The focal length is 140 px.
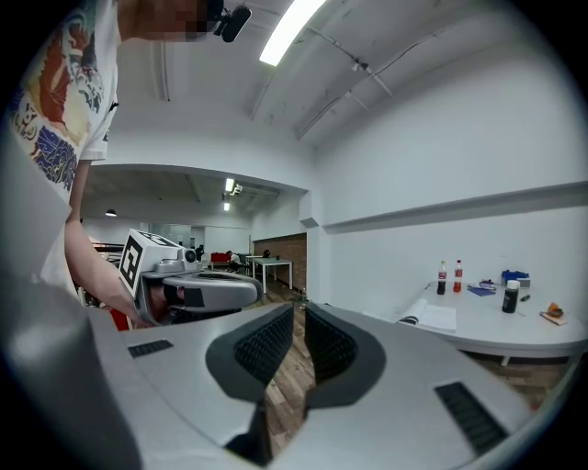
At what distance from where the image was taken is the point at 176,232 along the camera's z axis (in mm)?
4912

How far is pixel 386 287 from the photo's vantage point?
1459 mm

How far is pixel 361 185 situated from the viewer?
5.619 feet

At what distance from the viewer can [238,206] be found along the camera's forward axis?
5807 mm

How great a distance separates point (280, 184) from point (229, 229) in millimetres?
4255

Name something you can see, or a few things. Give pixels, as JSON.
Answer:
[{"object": "open book", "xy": [432, 318]}]

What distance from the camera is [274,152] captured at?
7.151ft

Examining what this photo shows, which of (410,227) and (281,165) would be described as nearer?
(410,227)

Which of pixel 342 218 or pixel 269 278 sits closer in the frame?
pixel 342 218

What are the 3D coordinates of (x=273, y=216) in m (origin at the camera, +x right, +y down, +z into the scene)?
(-0.748, -0.631, 4.611)

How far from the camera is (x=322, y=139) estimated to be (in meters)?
2.38

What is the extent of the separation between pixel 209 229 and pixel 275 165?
4562 millimetres

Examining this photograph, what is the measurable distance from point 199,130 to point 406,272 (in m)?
3.39

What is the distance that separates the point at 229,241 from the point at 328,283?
4685 mm

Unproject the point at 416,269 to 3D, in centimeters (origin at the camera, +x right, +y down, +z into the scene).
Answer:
(128.4, 36.7, 117.6)

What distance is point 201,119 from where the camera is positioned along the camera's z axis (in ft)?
5.19

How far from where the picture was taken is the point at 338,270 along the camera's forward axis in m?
2.19

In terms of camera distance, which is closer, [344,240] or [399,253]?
[399,253]
